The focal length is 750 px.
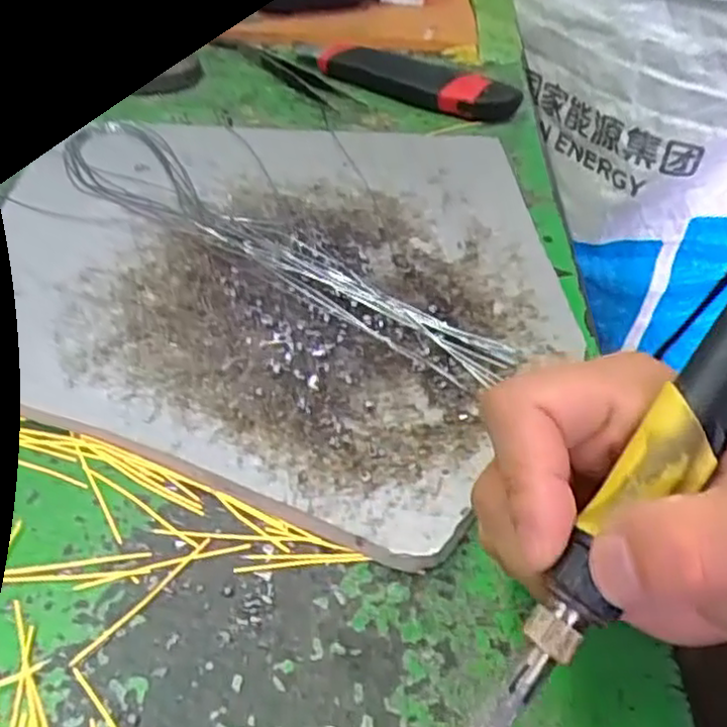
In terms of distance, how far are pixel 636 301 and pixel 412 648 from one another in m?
0.522

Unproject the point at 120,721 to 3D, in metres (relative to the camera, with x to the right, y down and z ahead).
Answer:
(-0.063, 0.093, 0.194)

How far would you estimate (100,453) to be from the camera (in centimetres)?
26.0

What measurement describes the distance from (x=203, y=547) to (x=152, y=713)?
52 millimetres

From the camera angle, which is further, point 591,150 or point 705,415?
point 591,150

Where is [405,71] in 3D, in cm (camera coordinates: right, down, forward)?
(2.8, -19.6, 49.9)

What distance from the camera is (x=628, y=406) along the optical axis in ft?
0.601

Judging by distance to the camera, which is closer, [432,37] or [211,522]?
[211,522]

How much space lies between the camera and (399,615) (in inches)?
8.84

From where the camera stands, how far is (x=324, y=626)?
220 mm

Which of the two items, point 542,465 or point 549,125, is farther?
point 549,125

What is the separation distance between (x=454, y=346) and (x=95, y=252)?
0.544 ft

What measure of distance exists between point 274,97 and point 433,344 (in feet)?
0.900

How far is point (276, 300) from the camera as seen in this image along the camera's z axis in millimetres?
311

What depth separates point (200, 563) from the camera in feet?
0.762

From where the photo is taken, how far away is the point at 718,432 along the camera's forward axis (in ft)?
0.561

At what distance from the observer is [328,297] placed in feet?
1.023

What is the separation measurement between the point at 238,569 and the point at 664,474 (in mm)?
130

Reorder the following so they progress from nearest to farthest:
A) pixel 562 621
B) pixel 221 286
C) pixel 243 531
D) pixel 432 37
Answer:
1. pixel 562 621
2. pixel 243 531
3. pixel 221 286
4. pixel 432 37

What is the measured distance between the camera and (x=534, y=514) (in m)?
0.175

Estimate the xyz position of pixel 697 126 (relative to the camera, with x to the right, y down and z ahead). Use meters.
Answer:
(0.242, -0.172, 0.540)

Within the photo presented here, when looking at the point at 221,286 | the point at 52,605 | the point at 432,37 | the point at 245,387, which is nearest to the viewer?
the point at 52,605
